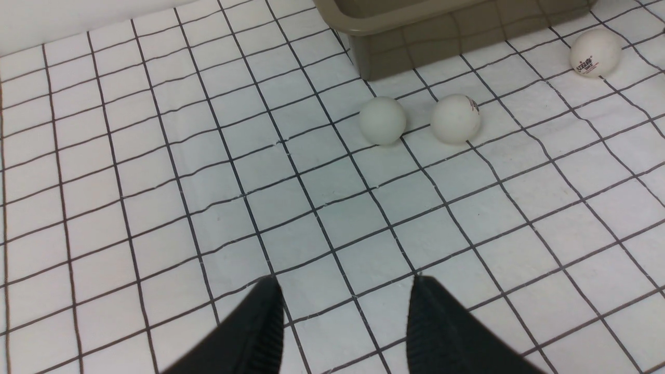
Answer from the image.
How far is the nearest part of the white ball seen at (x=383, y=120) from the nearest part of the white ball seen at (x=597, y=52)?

17 cm.

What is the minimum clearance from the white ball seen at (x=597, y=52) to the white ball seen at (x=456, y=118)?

13 cm.

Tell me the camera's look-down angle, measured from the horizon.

57 deg.

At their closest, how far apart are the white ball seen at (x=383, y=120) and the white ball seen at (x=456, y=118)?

2 cm.

